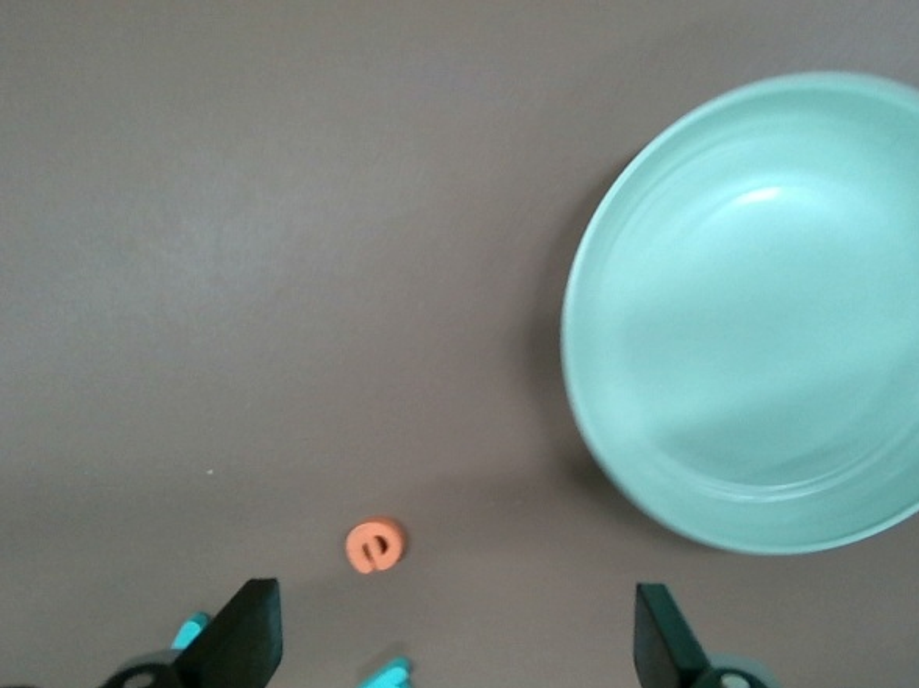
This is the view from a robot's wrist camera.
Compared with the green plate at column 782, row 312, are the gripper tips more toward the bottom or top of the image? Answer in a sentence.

The gripper tips are closer to the bottom edge than the green plate at column 782, row 312.

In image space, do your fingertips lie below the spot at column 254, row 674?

No.

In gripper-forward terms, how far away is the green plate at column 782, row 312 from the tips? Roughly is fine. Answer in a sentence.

Only counting the approach direction, the green plate is forward of the fingertip plane by 5 in.

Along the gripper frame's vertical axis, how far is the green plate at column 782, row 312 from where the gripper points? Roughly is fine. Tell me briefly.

Move 3 in up.

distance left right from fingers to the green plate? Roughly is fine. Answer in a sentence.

The lateral offset of the green plate from the gripper fingertips is 5 in right.

